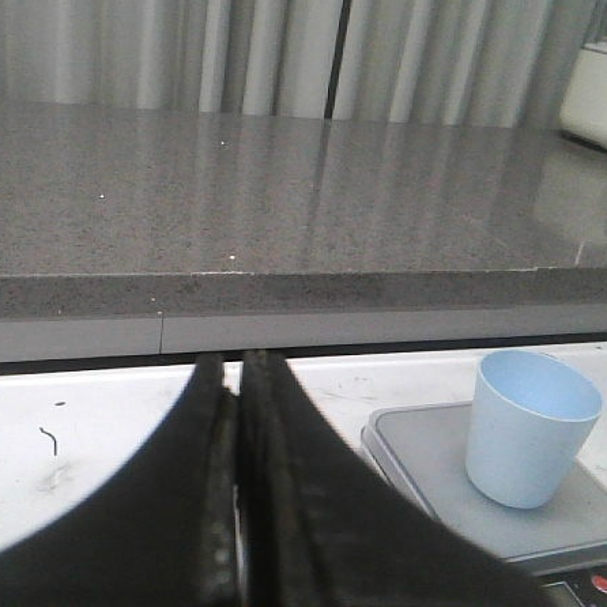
### Which side of centre would the scale @ x=575, y=542 appear on in a copy of this photo wrongly mirrored left-to-right once, left or right?
left

### If the cup gets towed away from the middle of the image, which side goes first, left or right?
right

### With the camera held level facing north, which way from centre lies the cup, west or east?
east

### Drag the scale @ x=575, y=542 horizontally toward the nearest side edge of the frame. Which of its sides is at the front, right or left?
right

